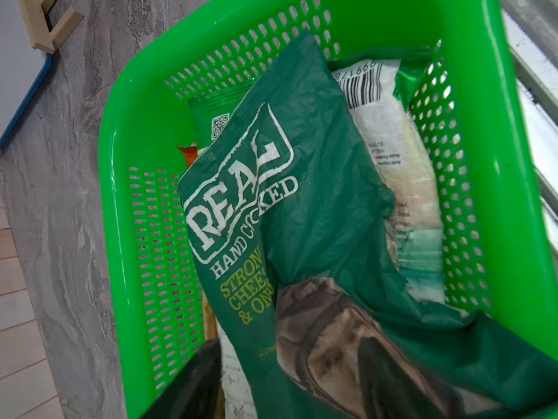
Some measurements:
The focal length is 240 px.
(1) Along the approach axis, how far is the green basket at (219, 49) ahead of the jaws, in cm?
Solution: 13.3 cm from the fingertips.
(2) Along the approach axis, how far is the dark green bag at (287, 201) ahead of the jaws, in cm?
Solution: 6.7 cm from the fingertips.
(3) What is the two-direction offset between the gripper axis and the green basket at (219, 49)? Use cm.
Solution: It's 4.9 cm left and 10.8 cm up in the gripper's frame.
